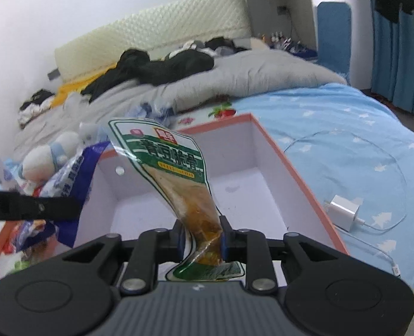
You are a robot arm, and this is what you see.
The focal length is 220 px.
Between the blue bag seen at (74, 174) and point (235, 5), the more distant from the lens is point (235, 5).
In the comparison between point (363, 91) and point (183, 270), the closer to the camera is point (183, 270).
Relative to the camera, point (131, 235) sits at a depth of 13.8 in.
Seen from the camera, point (270, 200) lies at a depth of 13.7 in.
The z-distance from the camera to point (182, 29) is 63.0 in.
The estimated distance from point (235, 5) to the blue bag seen at (74, 174) is 78.4 in.
From the viewpoint of this photo, point (294, 226) is 10.1 in away.
